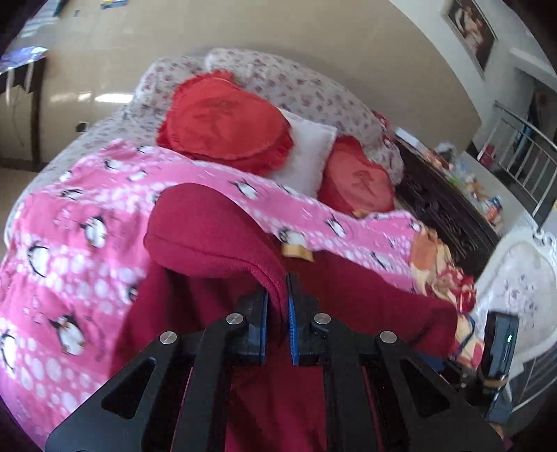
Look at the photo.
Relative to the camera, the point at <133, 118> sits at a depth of 59.4 cm.
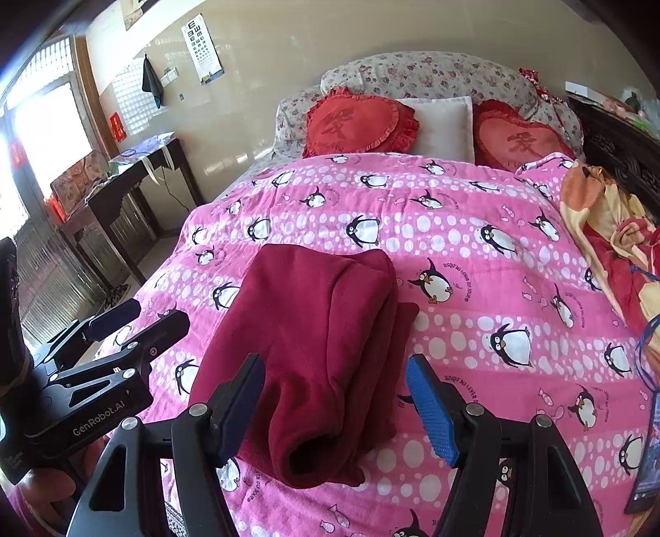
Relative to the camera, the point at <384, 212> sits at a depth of 35.5 cm.
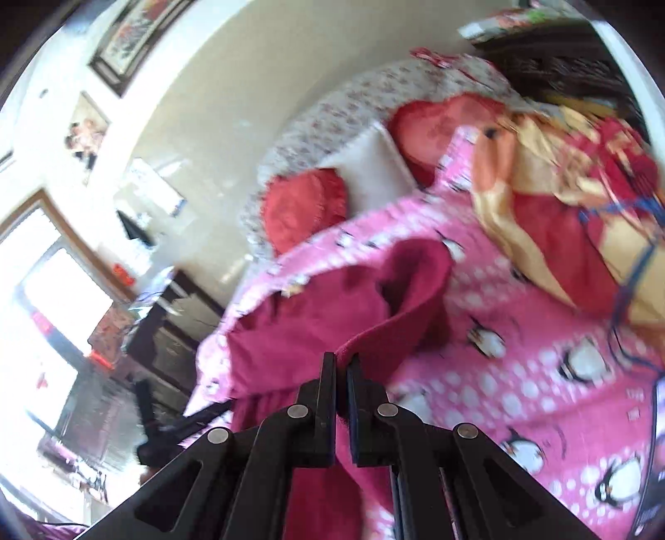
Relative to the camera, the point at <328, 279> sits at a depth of 42.4 cm.
